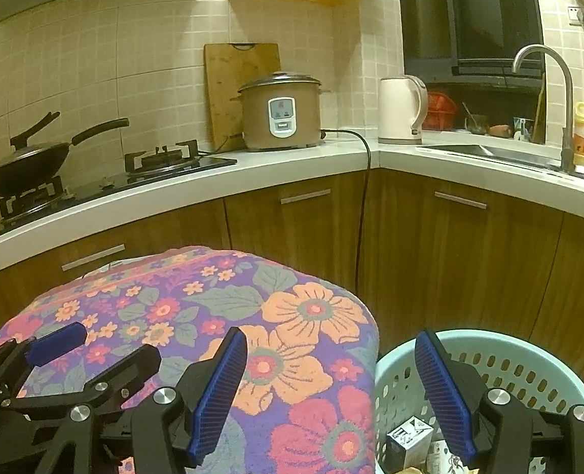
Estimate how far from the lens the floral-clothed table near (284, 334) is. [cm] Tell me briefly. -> I'd estimate 29.9 cm.
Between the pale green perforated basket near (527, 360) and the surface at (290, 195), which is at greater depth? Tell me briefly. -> The surface at (290, 195), I'd say.
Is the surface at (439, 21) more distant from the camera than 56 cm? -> Yep.
